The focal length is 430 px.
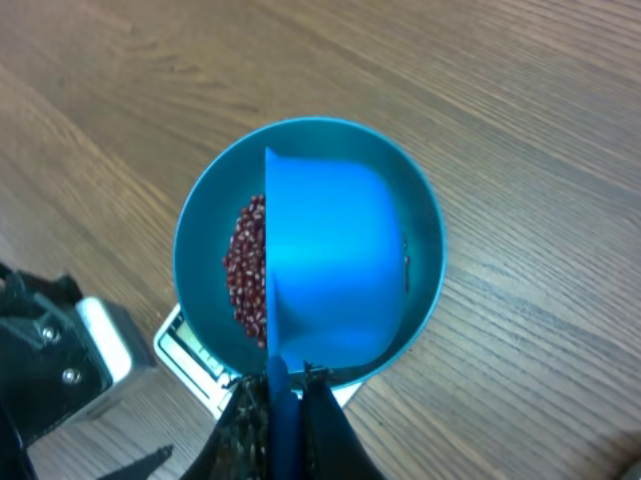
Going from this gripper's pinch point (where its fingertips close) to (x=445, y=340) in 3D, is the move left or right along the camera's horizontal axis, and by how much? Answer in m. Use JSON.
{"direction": "right", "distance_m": 0.099}

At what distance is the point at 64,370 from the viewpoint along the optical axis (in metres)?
0.17

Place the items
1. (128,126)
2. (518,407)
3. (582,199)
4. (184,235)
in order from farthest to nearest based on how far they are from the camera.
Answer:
1. (128,126)
2. (582,199)
3. (518,407)
4. (184,235)

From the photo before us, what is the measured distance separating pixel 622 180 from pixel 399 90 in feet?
0.61

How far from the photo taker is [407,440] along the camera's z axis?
32.1cm

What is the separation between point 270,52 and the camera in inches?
16.28

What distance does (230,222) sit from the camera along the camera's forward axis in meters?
0.32

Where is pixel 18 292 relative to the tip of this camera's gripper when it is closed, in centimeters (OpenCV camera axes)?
(-12.1, -1.2, 7.9)

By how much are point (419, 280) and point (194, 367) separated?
0.20 metres

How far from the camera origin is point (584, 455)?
300 millimetres

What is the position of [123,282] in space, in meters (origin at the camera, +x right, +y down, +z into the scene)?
(-0.182, 0.039, 0.391)

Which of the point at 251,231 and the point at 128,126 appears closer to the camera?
the point at 251,231

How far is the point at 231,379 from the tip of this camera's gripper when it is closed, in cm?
26.1

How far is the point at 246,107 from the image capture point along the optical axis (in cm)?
40.5

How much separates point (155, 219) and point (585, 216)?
358 millimetres

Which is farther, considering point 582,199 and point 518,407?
point 582,199

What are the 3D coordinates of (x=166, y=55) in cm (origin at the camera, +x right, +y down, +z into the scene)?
(-15.9, -19.1, 43.6)

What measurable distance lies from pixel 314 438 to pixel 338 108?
355 millimetres

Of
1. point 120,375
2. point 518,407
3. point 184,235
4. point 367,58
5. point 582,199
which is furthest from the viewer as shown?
point 367,58

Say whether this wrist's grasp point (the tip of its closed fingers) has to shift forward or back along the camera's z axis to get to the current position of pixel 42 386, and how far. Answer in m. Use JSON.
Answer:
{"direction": "forward", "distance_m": 0.075}

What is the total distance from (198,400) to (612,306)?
0.32 metres

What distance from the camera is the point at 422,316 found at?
9.45 inches

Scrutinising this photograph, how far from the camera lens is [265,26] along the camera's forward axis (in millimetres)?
421

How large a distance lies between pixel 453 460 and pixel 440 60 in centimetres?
32.0

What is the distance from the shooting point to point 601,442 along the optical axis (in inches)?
11.80

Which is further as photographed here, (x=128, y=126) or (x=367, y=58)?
(x=128, y=126)

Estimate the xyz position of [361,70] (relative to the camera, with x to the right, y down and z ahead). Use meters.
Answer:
(0.036, -0.153, 0.391)
